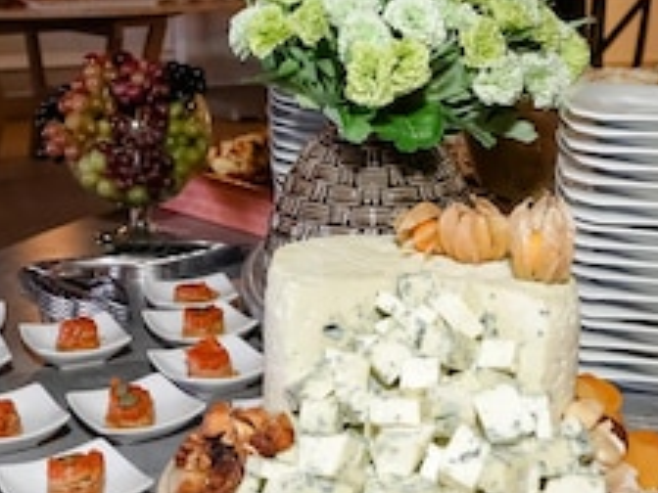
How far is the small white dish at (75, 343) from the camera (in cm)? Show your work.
Edge pixels: (26, 348), (128, 332)
Physical size ≈ 13.9 cm
Size in pixels = √((128 − 26)² + (348 − 332)²) = 103 px
Focal length ≈ 1330 px
Depth = focal length × physical size ÷ size in pixels = 1330 × 13.9 ÷ 103 = 179.5 cm
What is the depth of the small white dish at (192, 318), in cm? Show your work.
Edge pixels: (145, 328), (252, 318)
Physical size ≈ 14.8 cm
Size in pixels = √((252 − 145)² + (328 − 318)²) = 107 px
Depth = focal length × physical size ÷ size in pixels = 1330 × 14.8 ÷ 107 = 184.0 cm
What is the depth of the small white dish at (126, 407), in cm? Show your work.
Edge pixels: (79, 422), (204, 402)
Physical size ≈ 14.9 cm
Size in pixels = √((204 − 79)² + (422 − 402)²) = 127 px
Depth = focal length × physical size ÷ size in pixels = 1330 × 14.9 ÷ 127 = 156.0 cm
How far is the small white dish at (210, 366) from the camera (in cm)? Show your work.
Edge pixels: (156, 370), (260, 351)
Physical size ≈ 13.3 cm
Size in pixels = √((260 − 156)² + (370 − 351)²) = 106 px
Depth = focal length × physical size ÷ size in pixels = 1330 × 13.3 ÷ 106 = 166.9 cm
